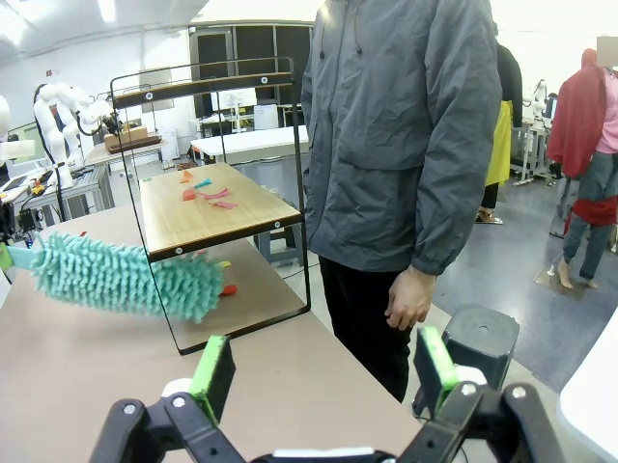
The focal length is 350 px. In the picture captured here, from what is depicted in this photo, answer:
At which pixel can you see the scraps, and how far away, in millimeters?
(189, 194), 566 millimeters

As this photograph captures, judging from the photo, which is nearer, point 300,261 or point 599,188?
point 599,188

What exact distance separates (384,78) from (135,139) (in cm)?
232.2

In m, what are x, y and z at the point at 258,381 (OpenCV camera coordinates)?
(-0.063, 0.176, 0.406)

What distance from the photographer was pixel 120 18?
4248mm

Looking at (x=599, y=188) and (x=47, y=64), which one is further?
(x=47, y=64)

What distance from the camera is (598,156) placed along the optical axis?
1.416 m

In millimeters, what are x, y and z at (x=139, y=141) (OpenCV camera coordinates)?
(-1224, -716, 2245)

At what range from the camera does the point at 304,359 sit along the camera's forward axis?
0.440 metres

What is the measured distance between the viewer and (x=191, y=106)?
617.5 centimetres

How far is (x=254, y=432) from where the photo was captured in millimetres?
337

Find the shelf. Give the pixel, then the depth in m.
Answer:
[208,217], 0.462 m

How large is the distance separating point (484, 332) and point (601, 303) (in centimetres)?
134.6

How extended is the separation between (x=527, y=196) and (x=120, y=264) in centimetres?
397.9

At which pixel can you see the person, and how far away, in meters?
[406, 146], 0.537 meters

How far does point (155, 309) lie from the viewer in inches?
17.80

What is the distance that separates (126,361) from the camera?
432 millimetres

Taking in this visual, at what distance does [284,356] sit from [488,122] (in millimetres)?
445

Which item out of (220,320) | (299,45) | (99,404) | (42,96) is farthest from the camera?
(299,45)

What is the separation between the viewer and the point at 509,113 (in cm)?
231.9
